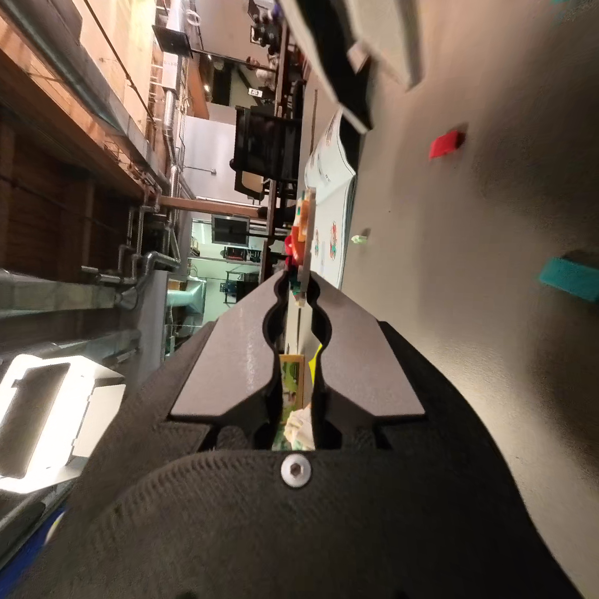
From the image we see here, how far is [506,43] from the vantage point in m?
0.10

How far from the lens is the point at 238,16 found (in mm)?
4975

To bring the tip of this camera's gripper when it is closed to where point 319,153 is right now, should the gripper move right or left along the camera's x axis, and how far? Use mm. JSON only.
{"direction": "right", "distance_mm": 25}

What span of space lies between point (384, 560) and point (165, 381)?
0.06 metres

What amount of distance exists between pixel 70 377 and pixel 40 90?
345.5cm

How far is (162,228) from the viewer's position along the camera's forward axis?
4957 millimetres

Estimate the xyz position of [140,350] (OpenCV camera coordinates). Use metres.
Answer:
(-2.956, 0.949, 4.674)

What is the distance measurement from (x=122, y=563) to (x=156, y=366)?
5536 millimetres

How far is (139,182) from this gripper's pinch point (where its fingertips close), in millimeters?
5617

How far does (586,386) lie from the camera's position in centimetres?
7.1

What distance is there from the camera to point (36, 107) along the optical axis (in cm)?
233.4

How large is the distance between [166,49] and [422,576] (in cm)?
385.6

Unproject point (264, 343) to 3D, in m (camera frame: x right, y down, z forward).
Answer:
(-0.012, 0.015, 0.086)

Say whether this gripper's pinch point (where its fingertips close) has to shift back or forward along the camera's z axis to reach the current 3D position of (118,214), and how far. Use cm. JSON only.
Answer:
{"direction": "forward", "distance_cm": 434.4}

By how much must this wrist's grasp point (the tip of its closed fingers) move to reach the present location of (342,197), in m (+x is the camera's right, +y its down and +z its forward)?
(0.047, -0.096, 0.124)

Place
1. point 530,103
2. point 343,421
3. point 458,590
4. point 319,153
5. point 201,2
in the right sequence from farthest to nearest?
1. point 201,2
2. point 319,153
3. point 530,103
4. point 343,421
5. point 458,590

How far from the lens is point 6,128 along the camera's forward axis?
234.4cm

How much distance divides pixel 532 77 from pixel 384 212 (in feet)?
0.34

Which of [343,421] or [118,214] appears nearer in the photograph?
[343,421]

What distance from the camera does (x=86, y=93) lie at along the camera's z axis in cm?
264.9

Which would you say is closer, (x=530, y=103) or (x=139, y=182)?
(x=530, y=103)

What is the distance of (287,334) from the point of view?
2.088 feet

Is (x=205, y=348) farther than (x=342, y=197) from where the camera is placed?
No

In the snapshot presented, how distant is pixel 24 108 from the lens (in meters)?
2.34

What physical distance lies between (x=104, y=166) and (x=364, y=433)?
15.208 ft

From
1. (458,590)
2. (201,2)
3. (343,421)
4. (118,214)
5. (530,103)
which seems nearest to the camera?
(458,590)

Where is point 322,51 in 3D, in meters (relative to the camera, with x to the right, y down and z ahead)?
(0.011, -0.125, 0.126)
